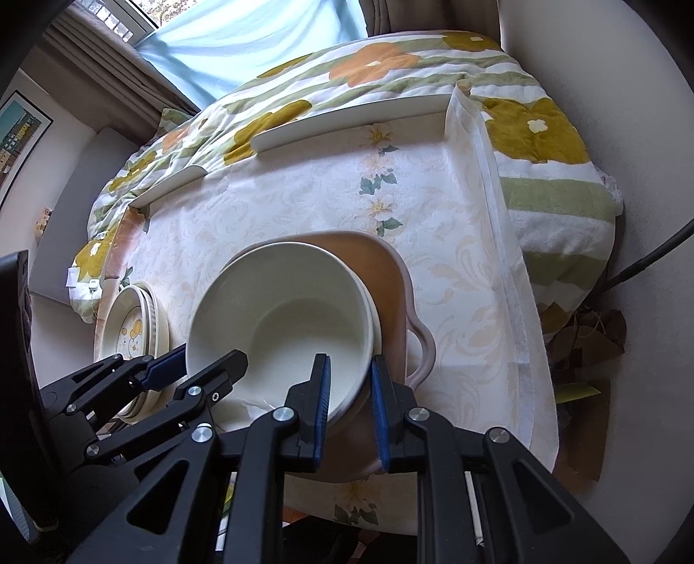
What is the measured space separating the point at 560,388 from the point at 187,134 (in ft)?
5.649

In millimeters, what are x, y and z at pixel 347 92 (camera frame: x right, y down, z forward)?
(1, -564, 579)

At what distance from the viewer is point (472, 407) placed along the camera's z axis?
0.509 feet

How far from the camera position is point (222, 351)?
0.152m

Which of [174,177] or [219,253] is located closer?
[219,253]

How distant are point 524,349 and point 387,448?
109 millimetres

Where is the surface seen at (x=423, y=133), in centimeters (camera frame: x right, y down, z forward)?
(8.0, -17.0, 23.3)

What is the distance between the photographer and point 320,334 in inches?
6.11

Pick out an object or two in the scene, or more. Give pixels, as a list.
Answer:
- quilt (390, 60)
- pale blue curtain (243, 39)

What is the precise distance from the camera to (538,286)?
0.410 metres

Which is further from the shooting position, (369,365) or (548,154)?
(548,154)

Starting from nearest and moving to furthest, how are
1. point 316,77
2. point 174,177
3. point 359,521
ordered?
point 359,521 < point 174,177 < point 316,77

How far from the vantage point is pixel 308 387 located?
9.3 centimetres

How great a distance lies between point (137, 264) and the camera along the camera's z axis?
366 millimetres

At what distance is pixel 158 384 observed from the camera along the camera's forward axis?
4.66 inches

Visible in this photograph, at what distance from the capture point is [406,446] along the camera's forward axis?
6.8cm

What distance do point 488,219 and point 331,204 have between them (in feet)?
0.476

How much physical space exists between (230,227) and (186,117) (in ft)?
4.897
